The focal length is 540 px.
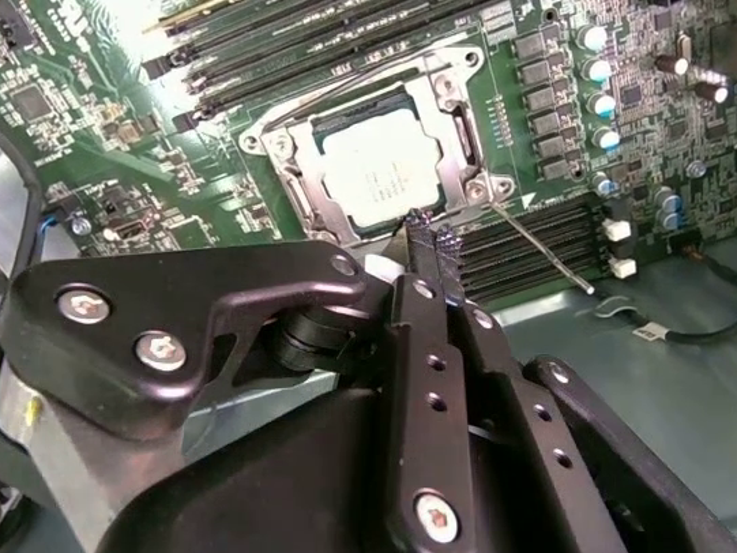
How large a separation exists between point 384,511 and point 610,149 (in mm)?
208

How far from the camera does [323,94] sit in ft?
0.696

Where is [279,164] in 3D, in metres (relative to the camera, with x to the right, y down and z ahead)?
(-0.036, -0.046, 0.224)

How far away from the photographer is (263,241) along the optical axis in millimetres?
248

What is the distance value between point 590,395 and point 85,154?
0.214 metres

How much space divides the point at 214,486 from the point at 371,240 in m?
0.186

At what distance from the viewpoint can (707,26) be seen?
8.02 inches

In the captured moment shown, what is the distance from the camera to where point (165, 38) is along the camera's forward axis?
0.659 ft

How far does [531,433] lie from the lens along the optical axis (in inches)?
3.31

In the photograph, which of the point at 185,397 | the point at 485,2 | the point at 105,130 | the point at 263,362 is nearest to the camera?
the point at 185,397

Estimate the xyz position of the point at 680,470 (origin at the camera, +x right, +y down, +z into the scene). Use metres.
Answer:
(0.103, 0.064, 0.174)

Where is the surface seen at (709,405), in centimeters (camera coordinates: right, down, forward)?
(12.2, 4.6, 18.9)

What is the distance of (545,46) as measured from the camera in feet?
0.675

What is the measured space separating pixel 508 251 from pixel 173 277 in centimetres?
19.1

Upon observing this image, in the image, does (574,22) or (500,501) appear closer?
(500,501)

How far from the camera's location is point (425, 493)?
2.53 inches

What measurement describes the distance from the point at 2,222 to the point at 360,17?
0.192m

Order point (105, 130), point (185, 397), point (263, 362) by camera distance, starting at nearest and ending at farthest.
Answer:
point (185, 397)
point (263, 362)
point (105, 130)

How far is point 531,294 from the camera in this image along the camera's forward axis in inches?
10.33

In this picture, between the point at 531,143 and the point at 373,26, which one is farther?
the point at 531,143

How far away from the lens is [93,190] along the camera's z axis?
23.4 centimetres

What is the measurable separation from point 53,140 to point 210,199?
66 mm

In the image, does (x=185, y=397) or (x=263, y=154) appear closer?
(x=185, y=397)
